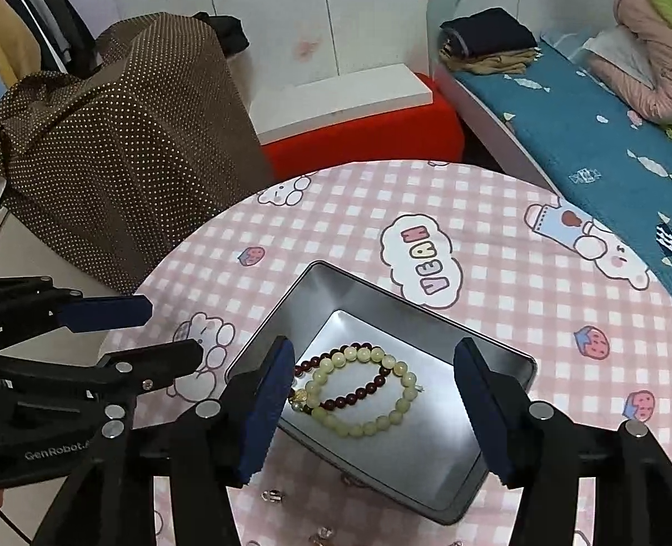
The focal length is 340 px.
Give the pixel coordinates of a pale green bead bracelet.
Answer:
(363, 430)

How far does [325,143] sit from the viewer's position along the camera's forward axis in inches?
40.59

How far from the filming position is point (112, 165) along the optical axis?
519mm

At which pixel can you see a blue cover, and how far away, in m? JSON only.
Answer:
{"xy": [652, 207], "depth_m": 0.531}

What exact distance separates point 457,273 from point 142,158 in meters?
0.560

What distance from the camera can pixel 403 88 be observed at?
1.014 meters

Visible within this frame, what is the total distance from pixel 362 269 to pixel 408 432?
5.26 inches

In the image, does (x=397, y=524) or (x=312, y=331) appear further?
(x=312, y=331)

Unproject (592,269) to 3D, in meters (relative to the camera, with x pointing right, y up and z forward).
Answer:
(0.211, 0.001, 0.227)

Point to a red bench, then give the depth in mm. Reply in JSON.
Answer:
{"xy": [363, 140], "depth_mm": 1041}

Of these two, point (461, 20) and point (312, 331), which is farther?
point (461, 20)

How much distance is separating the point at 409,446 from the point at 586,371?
0.135 meters

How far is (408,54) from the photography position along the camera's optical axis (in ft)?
3.693

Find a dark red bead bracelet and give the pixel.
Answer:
(364, 390)

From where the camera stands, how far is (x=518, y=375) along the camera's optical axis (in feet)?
0.514

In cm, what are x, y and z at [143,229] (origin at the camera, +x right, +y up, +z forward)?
(-41.1, 8.6, 64.5)

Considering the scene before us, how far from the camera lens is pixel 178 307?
297mm

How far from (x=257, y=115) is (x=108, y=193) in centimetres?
68.4

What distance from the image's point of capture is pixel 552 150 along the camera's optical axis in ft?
2.239

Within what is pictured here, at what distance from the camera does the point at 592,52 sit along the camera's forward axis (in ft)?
2.607

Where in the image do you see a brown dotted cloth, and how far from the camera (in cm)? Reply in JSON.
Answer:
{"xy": [118, 157], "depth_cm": 51.0}

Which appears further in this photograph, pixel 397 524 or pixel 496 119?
pixel 496 119

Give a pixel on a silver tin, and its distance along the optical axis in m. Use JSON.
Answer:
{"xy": [318, 279], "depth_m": 0.216}
